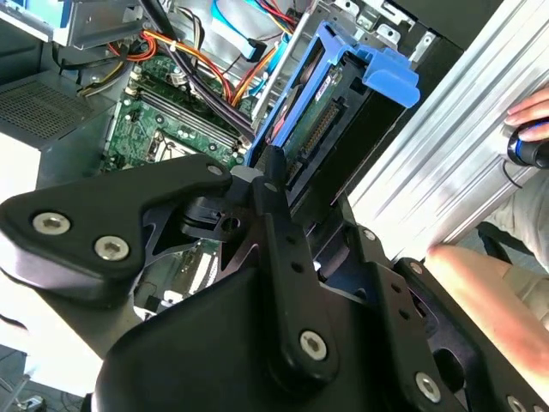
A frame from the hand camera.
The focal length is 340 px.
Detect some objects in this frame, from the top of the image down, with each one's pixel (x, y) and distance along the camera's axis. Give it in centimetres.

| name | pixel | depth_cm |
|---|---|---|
| black cable | [157, 15] | 28.8 |
| black cable | [56, 49] | 40.1 |
| blue cable | [278, 55] | 32.3 |
| green motherboard | [159, 117] | 42.8 |

